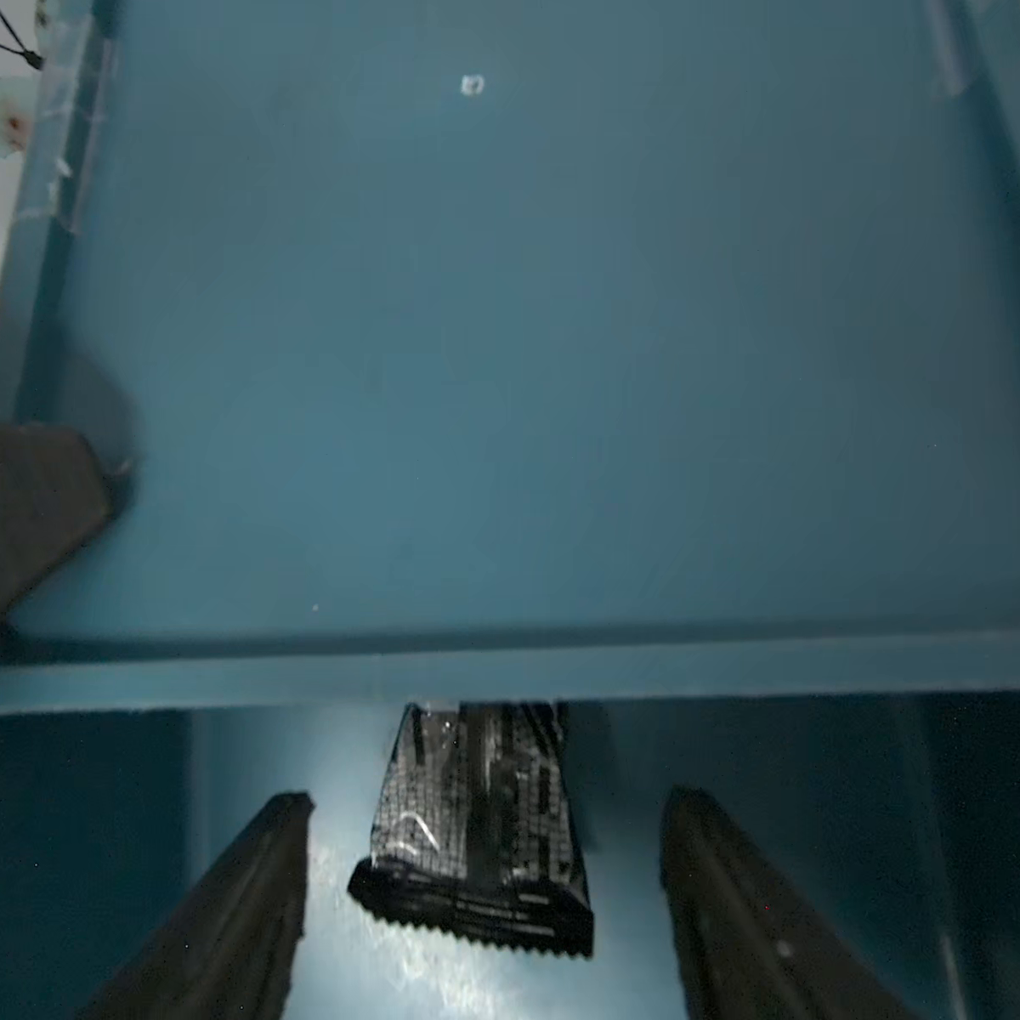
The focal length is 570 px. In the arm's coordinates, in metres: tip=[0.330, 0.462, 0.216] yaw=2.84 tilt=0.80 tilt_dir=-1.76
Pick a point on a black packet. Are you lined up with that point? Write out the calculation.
Black packet: pixel (471, 869)
Where the gripper would land if lowered vertically: (491, 807)
Offset right in the picture: about -0.004 m
Offset up in the picture: about -0.011 m
Picture right, in the arm's axes = (cos(yaw), sin(yaw)) = (cos(2.84), sin(2.84)) = (-0.955, 0.297)
Picture up, in the arm's axes = (-sin(yaw), cos(yaw)) = (-0.297, -0.955)
Move = offset right * picture right + offset up * picture up = -0.004 * (-0.955, 0.297) + (-0.011) * (-0.297, -0.955) = (0.007, 0.009) m
New position = tip + move = (0.330, 0.462) + (0.007, 0.009) = (0.337, 0.471) m
Length of the move = sqrt(0.007^2 + 0.009^2) = 0.011 m
Lined up (within 0.02 m)? 0.011 < 0.02, so yes
